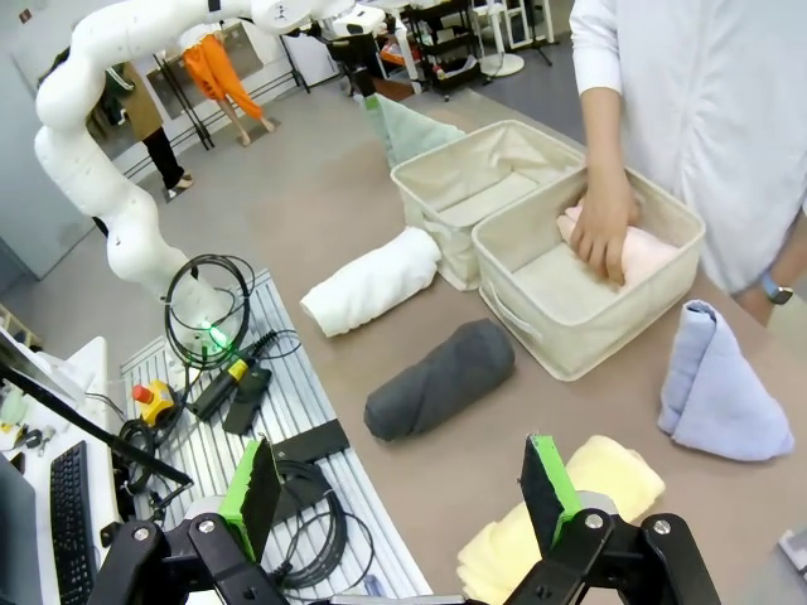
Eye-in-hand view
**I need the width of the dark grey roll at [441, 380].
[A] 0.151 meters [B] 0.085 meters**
B

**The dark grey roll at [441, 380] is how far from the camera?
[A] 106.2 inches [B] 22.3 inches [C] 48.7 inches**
B

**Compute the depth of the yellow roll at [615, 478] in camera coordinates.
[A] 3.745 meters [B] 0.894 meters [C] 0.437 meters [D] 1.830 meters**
C

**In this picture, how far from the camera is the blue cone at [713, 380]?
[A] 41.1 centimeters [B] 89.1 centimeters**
A

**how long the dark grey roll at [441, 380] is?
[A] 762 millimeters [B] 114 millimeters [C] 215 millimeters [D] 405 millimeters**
C

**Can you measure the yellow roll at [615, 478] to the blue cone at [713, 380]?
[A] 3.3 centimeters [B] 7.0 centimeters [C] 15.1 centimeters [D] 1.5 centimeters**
C

